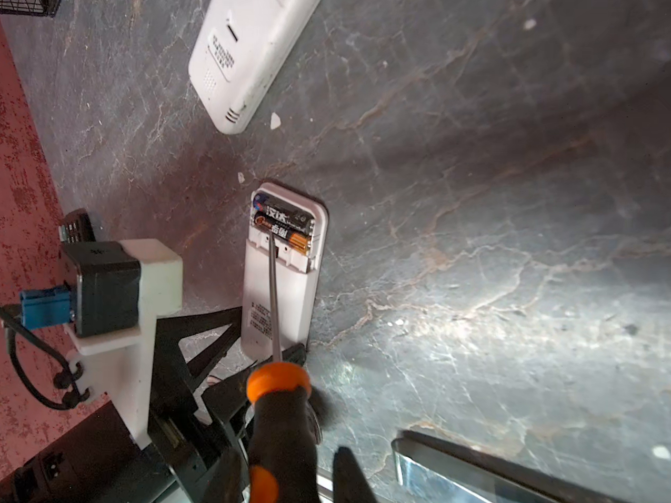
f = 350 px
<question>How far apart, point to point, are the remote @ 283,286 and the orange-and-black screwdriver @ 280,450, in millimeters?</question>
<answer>140</answer>
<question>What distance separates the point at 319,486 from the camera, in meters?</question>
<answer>0.270</answer>
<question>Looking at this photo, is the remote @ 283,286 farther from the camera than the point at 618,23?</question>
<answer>yes</answer>
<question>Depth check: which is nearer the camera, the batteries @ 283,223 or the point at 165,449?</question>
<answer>point at 165,449</answer>
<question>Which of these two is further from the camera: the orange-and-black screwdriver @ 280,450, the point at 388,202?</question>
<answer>point at 388,202</answer>
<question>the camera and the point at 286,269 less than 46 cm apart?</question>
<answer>yes</answer>
